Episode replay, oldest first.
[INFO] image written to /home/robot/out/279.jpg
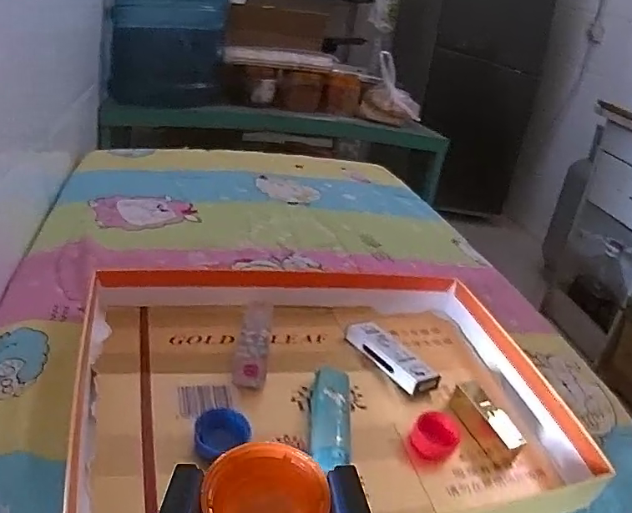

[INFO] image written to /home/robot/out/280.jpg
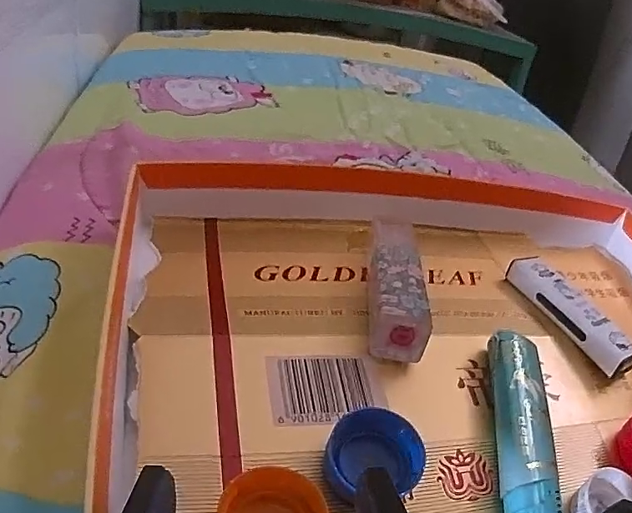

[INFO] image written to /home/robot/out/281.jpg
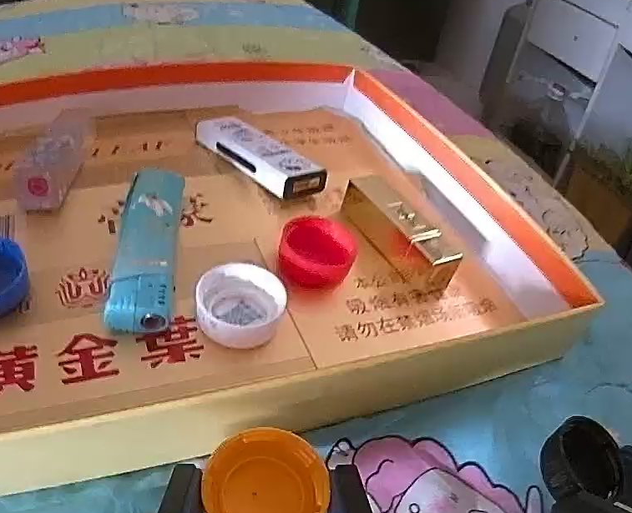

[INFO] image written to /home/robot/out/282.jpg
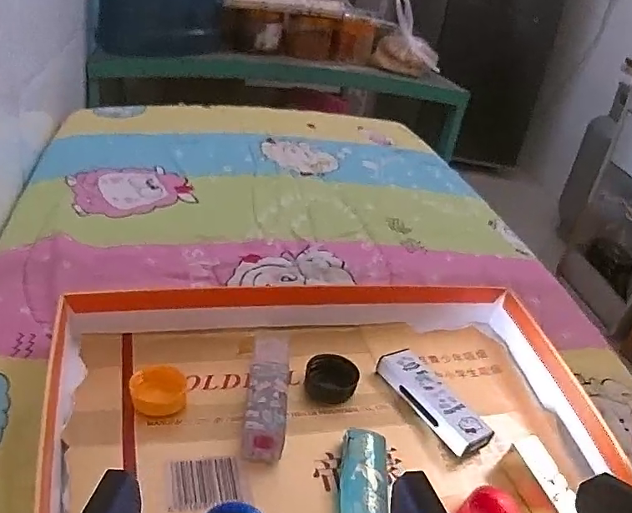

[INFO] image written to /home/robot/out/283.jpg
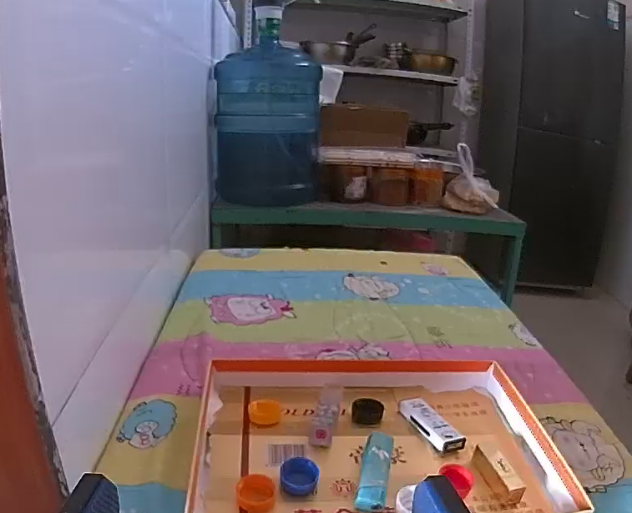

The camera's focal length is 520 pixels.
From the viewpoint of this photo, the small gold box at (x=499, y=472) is 0.37 meters away.
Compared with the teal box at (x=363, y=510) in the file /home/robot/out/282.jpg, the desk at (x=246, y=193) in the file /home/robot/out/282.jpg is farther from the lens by 0.28 meters.
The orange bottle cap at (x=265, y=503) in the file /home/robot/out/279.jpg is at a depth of 0.11 meters.
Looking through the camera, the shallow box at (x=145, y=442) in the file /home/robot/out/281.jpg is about 0.12 meters away.
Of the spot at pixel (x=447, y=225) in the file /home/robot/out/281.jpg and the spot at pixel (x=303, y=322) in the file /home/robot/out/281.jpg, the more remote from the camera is the spot at pixel (x=447, y=225) in the file /home/robot/out/281.jpg.
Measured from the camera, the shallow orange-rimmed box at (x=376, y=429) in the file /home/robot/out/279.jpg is 0.30 meters away.
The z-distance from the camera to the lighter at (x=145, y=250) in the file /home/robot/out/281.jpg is 0.18 meters.
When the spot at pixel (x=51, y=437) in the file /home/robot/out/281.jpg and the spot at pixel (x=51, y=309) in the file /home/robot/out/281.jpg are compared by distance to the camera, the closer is the spot at pixel (x=51, y=437) in the file /home/robot/out/281.jpg.
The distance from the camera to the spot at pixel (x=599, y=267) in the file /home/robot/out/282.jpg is 1.49 meters.
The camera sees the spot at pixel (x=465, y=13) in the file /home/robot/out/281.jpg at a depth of 2.20 meters.
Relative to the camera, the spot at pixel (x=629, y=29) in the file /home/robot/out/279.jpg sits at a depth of 1.80 meters.
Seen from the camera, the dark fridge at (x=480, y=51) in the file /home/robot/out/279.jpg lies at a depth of 2.06 meters.
